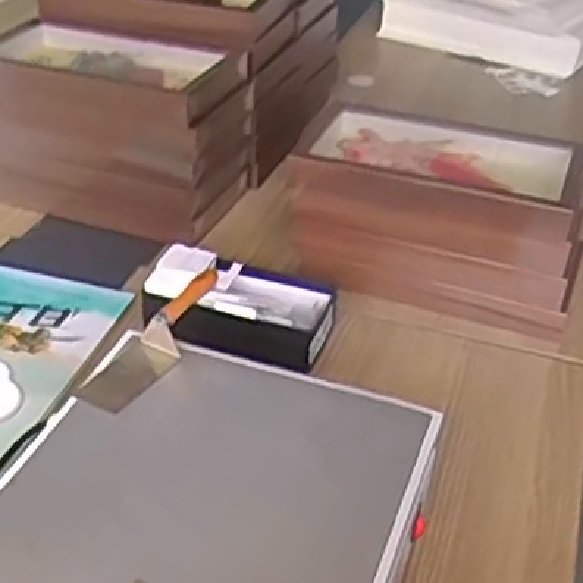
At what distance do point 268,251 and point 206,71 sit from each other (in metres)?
0.261

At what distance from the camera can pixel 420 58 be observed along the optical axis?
188.4 centimetres

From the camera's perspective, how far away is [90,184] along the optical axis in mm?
1332

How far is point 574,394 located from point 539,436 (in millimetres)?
100

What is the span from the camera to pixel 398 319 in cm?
117.3

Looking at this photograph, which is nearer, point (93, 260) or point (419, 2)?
point (93, 260)

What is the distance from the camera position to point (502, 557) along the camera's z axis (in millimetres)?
861

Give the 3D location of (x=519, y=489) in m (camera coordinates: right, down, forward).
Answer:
(0.234, 0.204, 0.938)

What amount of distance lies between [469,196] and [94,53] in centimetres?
55.9

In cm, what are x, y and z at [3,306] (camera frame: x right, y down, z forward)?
(-35.1, 1.8, 111.0)

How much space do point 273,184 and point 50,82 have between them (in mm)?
331

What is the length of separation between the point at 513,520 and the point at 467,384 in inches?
7.55

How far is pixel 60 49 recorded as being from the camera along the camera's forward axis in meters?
1.340

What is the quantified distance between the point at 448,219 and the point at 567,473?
33.1 cm

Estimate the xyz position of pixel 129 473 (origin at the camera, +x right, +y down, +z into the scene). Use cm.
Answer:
(-13.6, 15.3, 76.0)

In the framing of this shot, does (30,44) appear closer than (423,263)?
No

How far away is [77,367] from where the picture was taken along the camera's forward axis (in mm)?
1029

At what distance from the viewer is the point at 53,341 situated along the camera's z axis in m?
1.062

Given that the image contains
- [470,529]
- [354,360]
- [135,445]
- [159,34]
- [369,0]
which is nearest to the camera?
[135,445]

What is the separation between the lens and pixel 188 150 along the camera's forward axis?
3.961ft

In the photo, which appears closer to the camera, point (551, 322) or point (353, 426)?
point (353, 426)

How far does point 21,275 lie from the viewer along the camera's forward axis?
1168 millimetres

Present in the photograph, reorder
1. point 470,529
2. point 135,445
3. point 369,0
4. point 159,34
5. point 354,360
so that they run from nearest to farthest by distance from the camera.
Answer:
1. point 135,445
2. point 470,529
3. point 354,360
4. point 159,34
5. point 369,0
